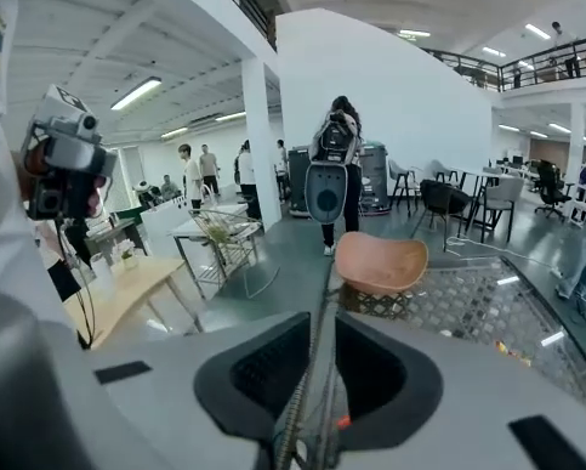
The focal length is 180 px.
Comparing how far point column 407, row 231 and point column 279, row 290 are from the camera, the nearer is point column 279, row 290.
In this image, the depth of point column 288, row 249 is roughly 206 cm.
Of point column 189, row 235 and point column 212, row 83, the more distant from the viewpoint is point column 212, row 83.
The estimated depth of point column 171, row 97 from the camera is 295 cm.
